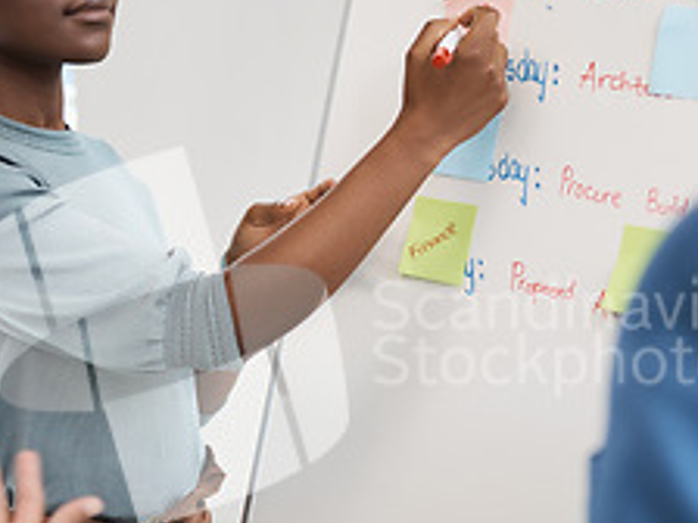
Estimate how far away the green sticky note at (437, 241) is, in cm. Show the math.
Opposite edges: (444, 199), (430, 283)
True size ≈ 9.1 cm
Apparent size = sqrt((444 - 430)^2 + (283 - 199)^2) = 85 px
Focal length ≈ 1180 px
Distance from the camera = focal length * true size / apparent size = 1180 * 9.1 / 85 = 126.3 cm
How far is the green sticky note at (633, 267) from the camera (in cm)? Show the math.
Opposite edges: (646, 226), (604, 311)
True size ≈ 9.0 cm
Apparent size = sqrt((646 - 604)^2 + (311 - 226)^2) = 95 px
Distance from the camera = focal length * true size / apparent size = 1180 * 9.0 / 95 = 111.8 cm
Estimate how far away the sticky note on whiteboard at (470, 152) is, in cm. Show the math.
Opposite edges: (435, 173), (501, 122)
True size ≈ 8.7 cm
Apparent size = sqrt((501 - 435)^2 + (173 - 122)^2) = 83 px
Distance from the camera = focal length * true size / apparent size = 1180 * 8.7 / 83 = 123.7 cm
